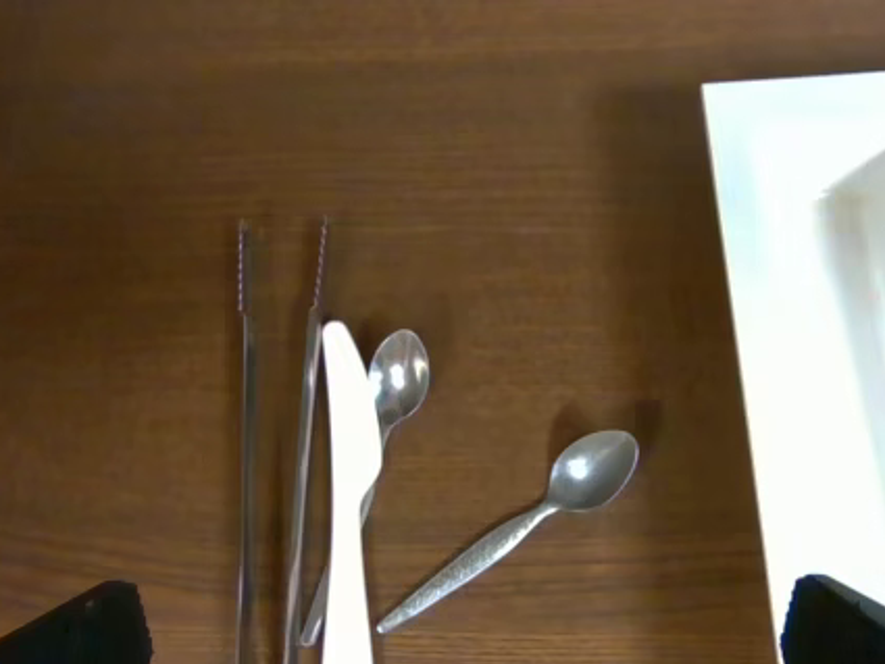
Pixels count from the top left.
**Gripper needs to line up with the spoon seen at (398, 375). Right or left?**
left

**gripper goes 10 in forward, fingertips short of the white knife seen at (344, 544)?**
no

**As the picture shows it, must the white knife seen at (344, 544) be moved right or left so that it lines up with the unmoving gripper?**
right

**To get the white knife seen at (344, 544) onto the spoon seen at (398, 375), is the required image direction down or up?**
up

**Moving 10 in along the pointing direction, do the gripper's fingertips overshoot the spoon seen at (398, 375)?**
yes

